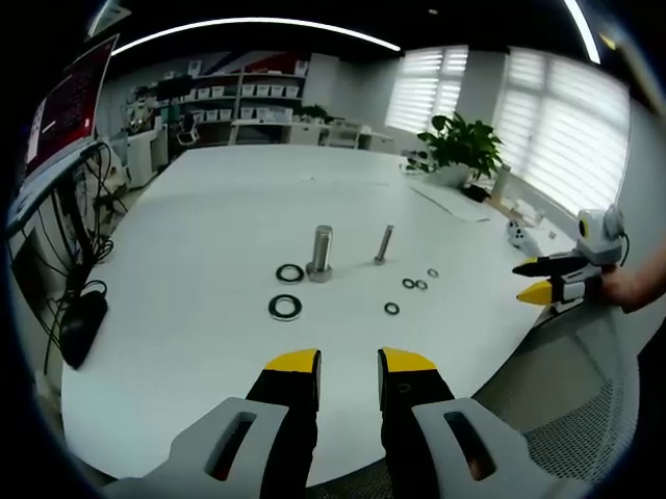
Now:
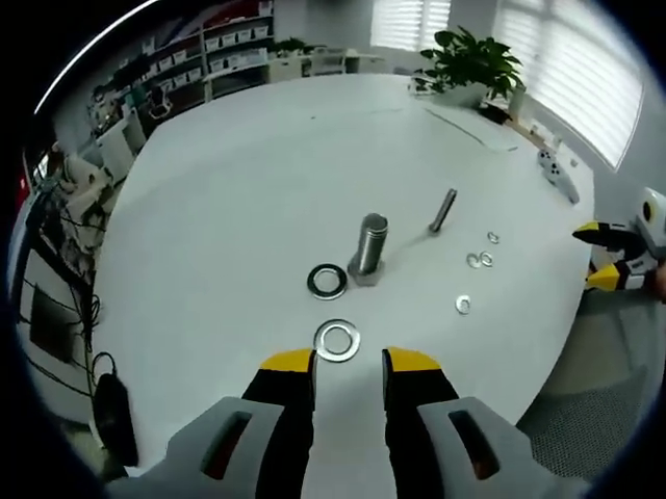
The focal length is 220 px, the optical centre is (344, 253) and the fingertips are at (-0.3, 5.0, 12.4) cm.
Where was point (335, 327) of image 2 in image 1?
[286, 299]
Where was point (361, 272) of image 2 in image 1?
[314, 270]
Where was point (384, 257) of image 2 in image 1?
[332, 263]
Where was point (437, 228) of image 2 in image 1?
[381, 257]
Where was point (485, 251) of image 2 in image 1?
[422, 279]
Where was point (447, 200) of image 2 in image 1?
[386, 234]
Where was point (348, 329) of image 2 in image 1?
[295, 302]
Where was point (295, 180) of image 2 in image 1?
[285, 215]
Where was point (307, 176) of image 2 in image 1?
[295, 215]
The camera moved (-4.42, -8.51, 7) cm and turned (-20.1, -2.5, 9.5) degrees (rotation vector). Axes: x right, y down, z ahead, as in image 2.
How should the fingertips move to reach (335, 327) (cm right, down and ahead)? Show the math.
In image 1: (286, 299)
Lens distortion: small
Without the rotation = (286, 299) rotated by (20.1, 2.5, -9.5) degrees = (299, 229)
Disparity in y = 229 − 327 = -98 px
Pixels from centre = 229 − 253 = -24 px
Depth = (focal length × move down − pixels from centre × move ahead) ÷ disparity = (220 × (-8.51) − (-24) × 7) ÷ (-98) = (-1872.2 − (-168)) ÷ (-98) = -1704.2 ÷ (-98) = 17.4 cm
Right of the camera ≈ -0.7 cm
Down from the camera ≈ 6.1 cm
From the fingertips = (right, down, depth) − fingertips = (-0.7, 6.1, 17.4) − (-0.3, 5.0, 12.4) = (-0.4, 1.1, 5.0) cm
Between the fingers? no
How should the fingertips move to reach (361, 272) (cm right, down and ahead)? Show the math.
In image 1: (314, 270)
Lens distortion: small
Without the rotation = (314, 270) rotated by (20.1, 2.5, -9.5) degrees = (320, 196)
Disparity in y = 196 − 272 = -76 px
Pixels from centre = 196 − 253 = -57 px
Depth = (focal length × move down − pixels from centre × move ahead) ÷ disparity = (220 × (-8.51) − (-57) × 7) ÷ (-76) = (-1872.2 − (-399)) ÷ (-76) = -1473.2 ÷ (-76) = 19.4 cm
Right of the camera = (x − centre x) × depth ÷ focal length = (361 − 344) × 19.4 ÷ 220 = 1.5 cm
Down from the camera = (y − centre y) × depth ÷ focal length = (272 − 253) × 19.4 ÷ 220 = 1.7 cm
From the fingertips = (right, down, depth) − fingertips = (1.5, 1.7, 19.4) − (-0.3, 5.0, 12.4) = (1.8, -3.3, 7.0) cm
Between the fingers? no
